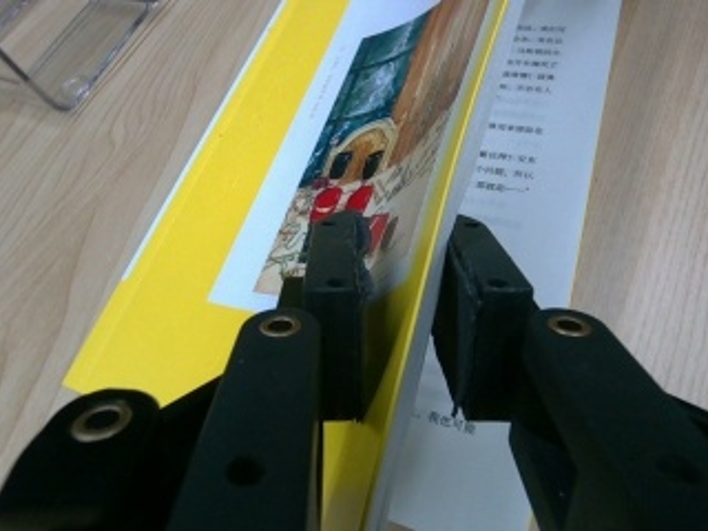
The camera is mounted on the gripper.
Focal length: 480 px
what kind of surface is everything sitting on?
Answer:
It's a light surface with a wood-grain look.
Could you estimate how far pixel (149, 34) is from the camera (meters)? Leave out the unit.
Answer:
0.258
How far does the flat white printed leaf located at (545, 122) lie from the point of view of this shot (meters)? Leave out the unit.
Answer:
0.179
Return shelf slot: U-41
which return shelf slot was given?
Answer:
The return shelf slot is U-41.
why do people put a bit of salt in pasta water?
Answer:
It seasons the pasta as it cooks.
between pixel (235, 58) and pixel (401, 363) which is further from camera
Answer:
pixel (235, 58)
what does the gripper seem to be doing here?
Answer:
It looks like it's gripping or turning part of an open book.
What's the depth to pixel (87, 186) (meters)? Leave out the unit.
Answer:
0.215
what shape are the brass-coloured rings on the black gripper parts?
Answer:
They're round rings with a hole in the middle.
